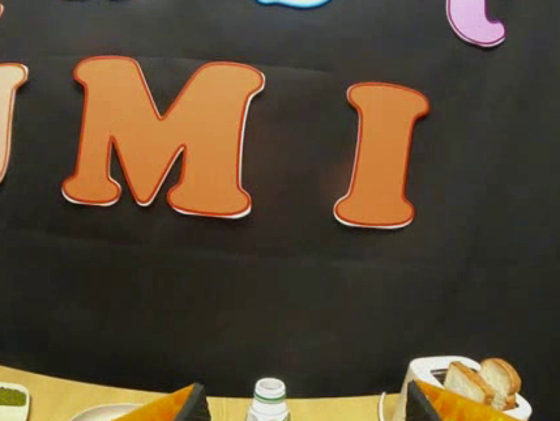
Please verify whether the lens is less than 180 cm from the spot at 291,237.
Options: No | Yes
Yes
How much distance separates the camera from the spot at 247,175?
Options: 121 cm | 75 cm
75 cm
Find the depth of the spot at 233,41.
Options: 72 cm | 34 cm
72 cm
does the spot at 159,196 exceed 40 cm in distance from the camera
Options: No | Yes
Yes
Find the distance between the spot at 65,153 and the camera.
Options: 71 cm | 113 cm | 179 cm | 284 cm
71 cm
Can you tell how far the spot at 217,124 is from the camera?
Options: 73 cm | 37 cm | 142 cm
73 cm
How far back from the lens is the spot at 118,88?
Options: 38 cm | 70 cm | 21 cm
70 cm
